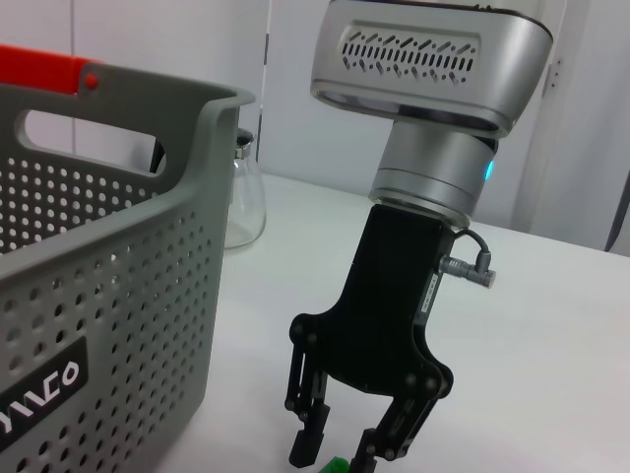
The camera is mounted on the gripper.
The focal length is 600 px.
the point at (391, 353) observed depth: 10.8 inches
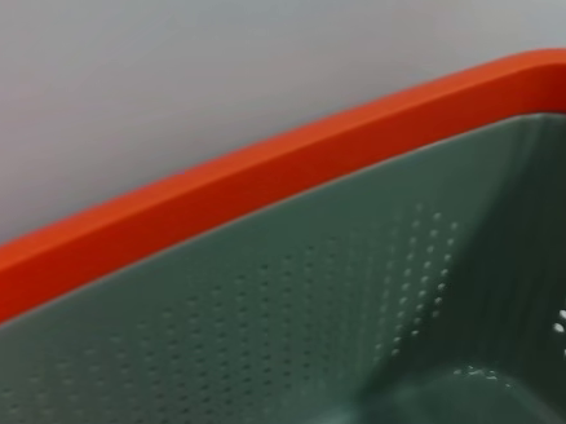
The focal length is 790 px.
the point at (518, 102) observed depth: 11.9 inches
